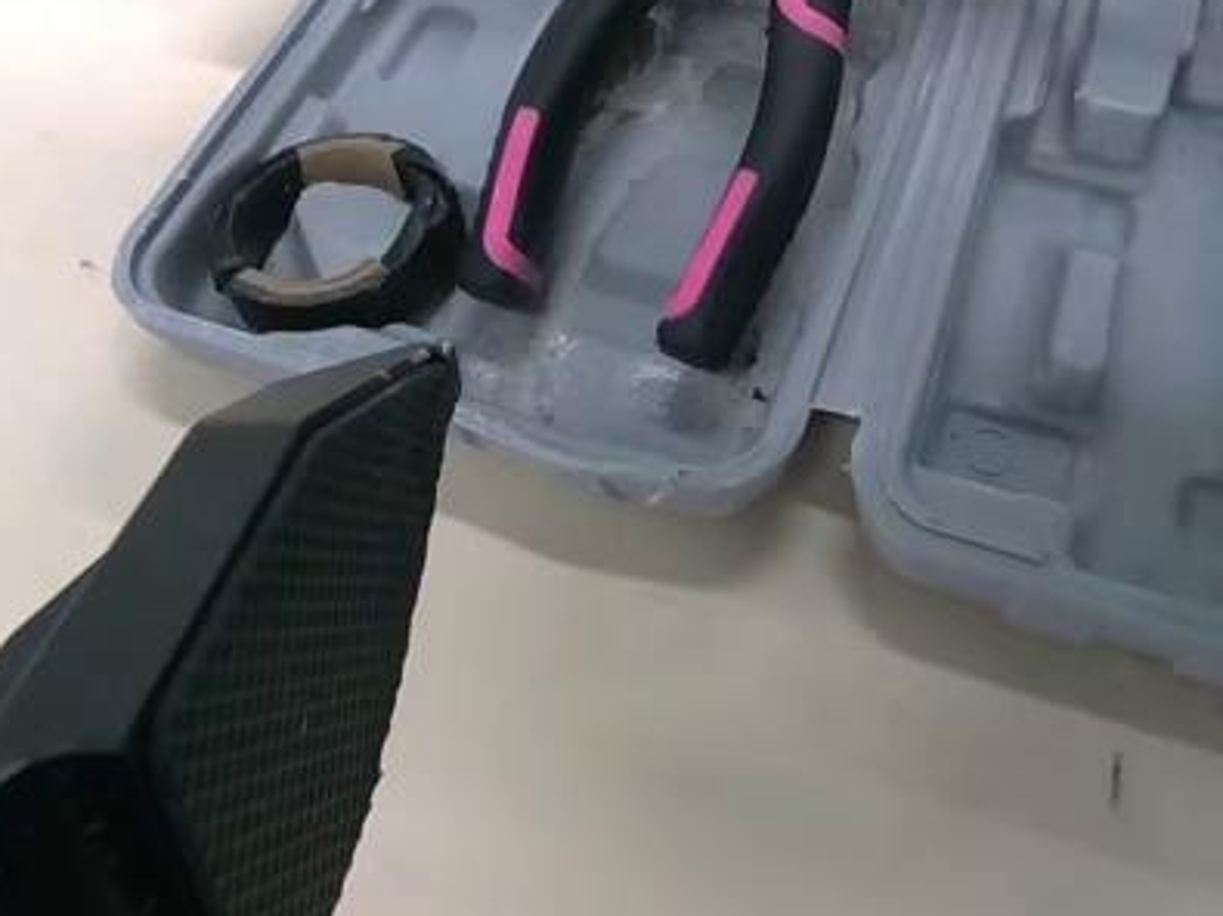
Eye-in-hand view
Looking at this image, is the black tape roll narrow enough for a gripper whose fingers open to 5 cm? yes
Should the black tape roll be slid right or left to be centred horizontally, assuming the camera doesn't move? right
